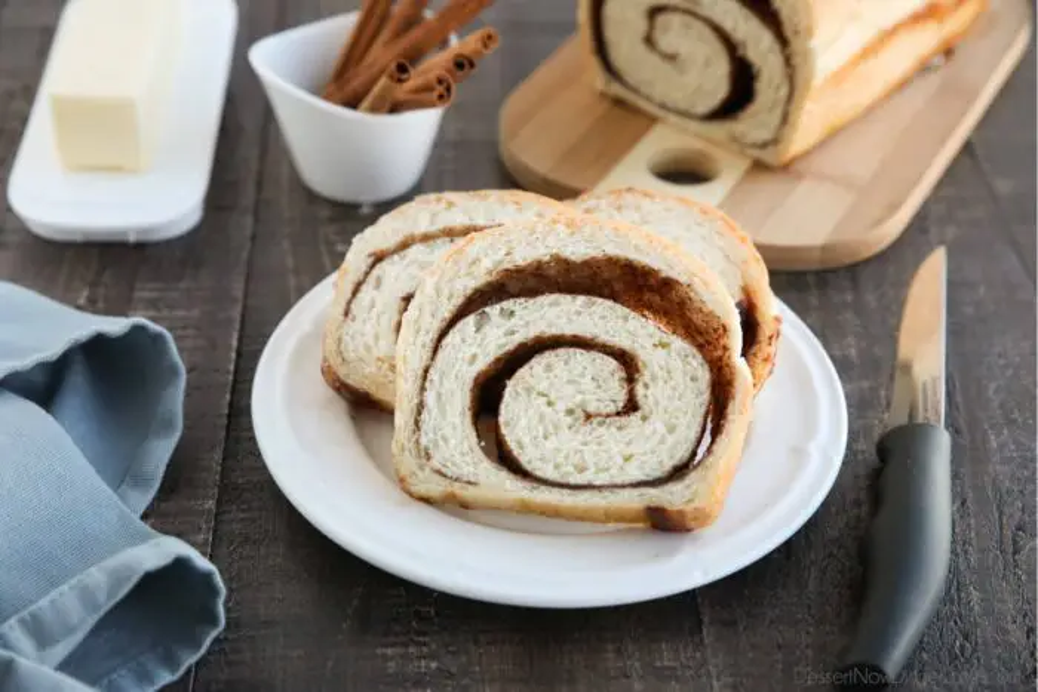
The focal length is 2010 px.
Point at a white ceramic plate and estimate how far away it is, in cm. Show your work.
Pixel: (528, 544)
Endpoints: (270, 468), (822, 500)
Size in the image = √((822 - 270)² + (500 - 468)²) = 553 px
Actual size ≈ 17.8 cm
Depth = focal length · actual size / size in the image = 2010 · 17.8 / 553 = 64.7 cm
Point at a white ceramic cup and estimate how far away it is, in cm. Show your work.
Pixel: (335, 128)
Endpoints: (266, 37), (402, 193)
Size in the image = √((402 - 266)² + (193 - 37)²) = 207 px
Actual size ≈ 8.3 cm
Depth = focal length · actual size / size in the image = 2010 · 8.3 / 207 = 80.6 cm
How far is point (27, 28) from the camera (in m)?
0.939
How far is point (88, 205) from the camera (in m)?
0.795
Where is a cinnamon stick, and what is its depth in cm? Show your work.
Pixel: (461, 55)
Endpoints: (415, 76), (498, 36)
Size in the image = √((498 - 415)² + (76 - 36)²) = 92 px
Actual size ≈ 3.6 cm
Depth = focal length · actual size / size in the image = 2010 · 3.6 / 92 = 78.7 cm
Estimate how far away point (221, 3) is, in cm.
91.8
